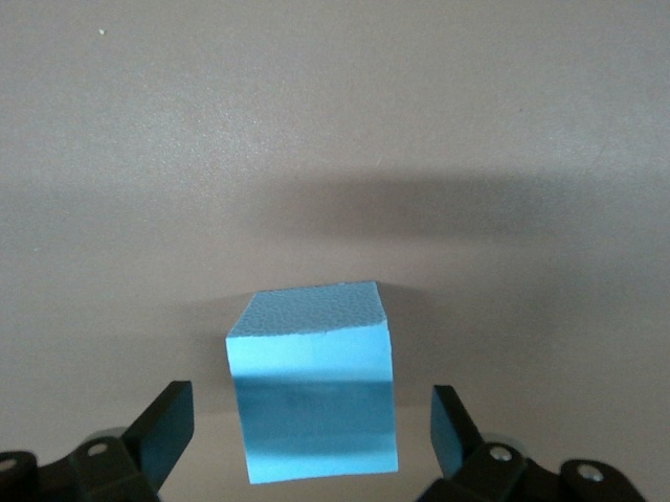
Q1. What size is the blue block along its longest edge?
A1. About 3.1 in

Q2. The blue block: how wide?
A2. About 2.1 in

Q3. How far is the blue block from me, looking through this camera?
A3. About 5.2 in

